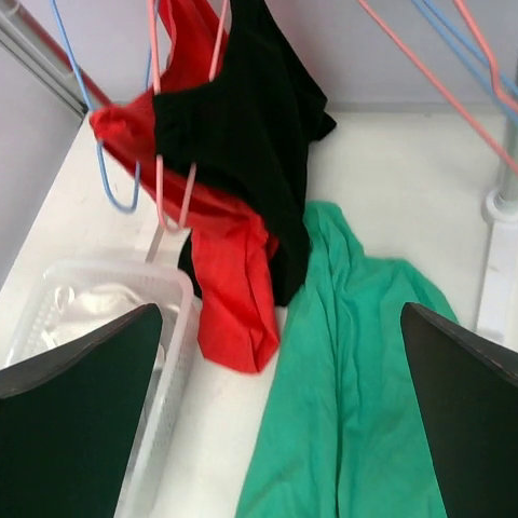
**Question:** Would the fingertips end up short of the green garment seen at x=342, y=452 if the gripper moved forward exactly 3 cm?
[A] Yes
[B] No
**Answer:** A

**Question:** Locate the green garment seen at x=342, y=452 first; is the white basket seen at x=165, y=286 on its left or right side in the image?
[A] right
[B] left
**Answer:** B

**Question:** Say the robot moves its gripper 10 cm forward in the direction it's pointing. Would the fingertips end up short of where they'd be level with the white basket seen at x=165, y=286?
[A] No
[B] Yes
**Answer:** B

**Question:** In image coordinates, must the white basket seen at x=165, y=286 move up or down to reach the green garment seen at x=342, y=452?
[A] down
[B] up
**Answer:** A

